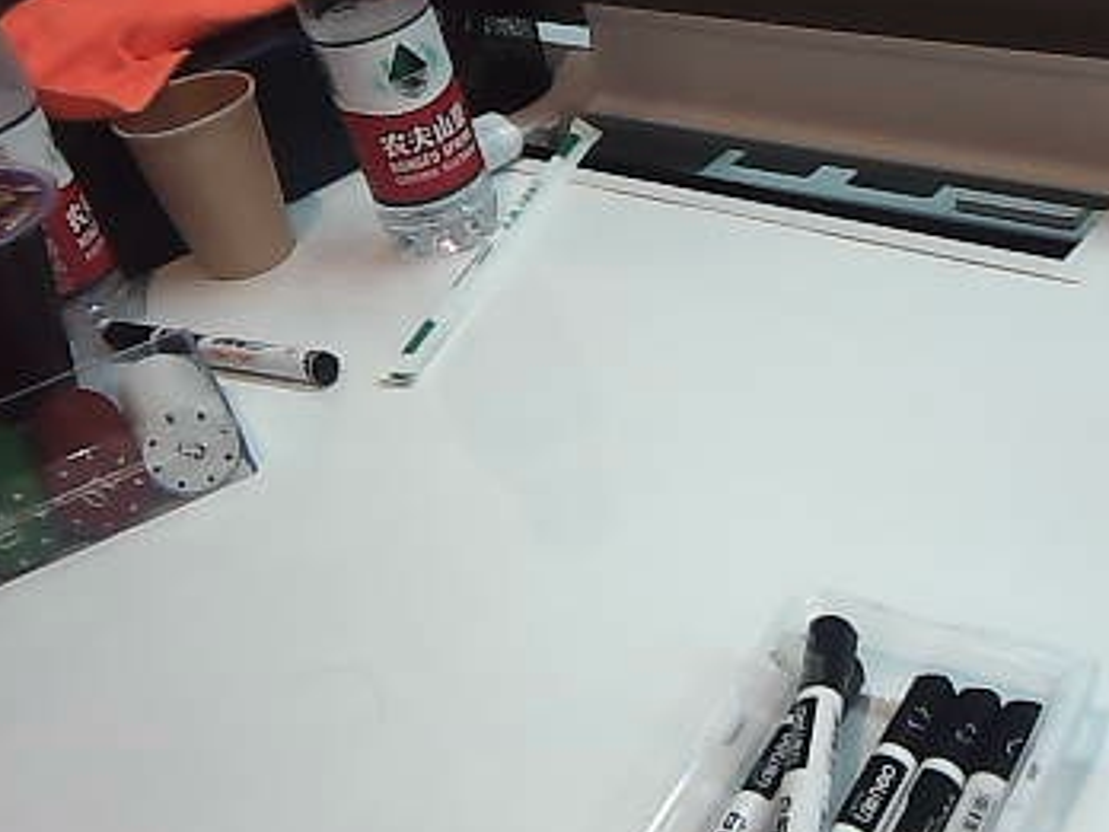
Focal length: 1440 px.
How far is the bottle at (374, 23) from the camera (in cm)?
70.2
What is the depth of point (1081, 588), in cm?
51.3
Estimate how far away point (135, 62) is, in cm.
79.9
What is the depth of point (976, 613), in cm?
51.1
